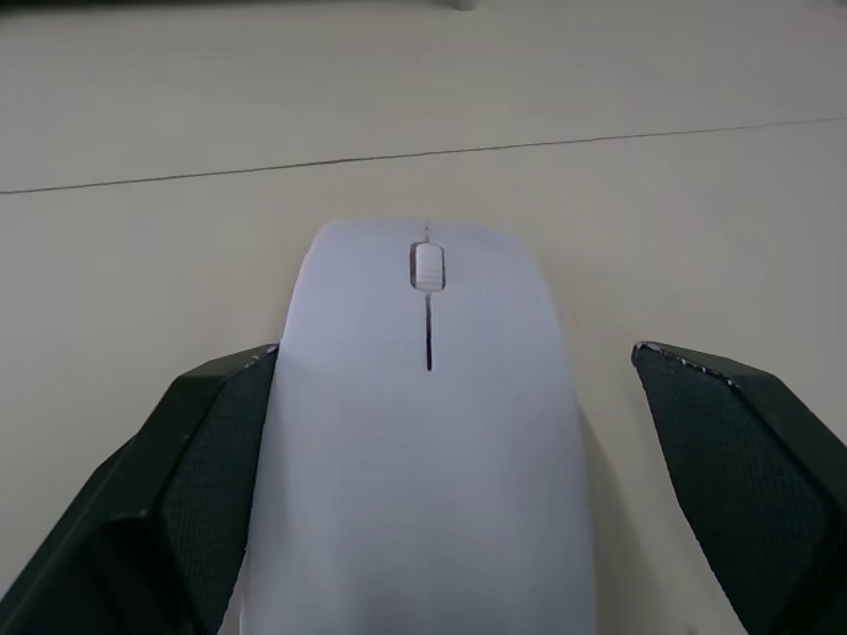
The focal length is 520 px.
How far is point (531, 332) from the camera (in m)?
0.100
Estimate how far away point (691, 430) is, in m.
0.083
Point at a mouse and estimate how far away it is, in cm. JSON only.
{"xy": [421, 508], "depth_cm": 7.7}
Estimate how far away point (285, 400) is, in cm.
9.0
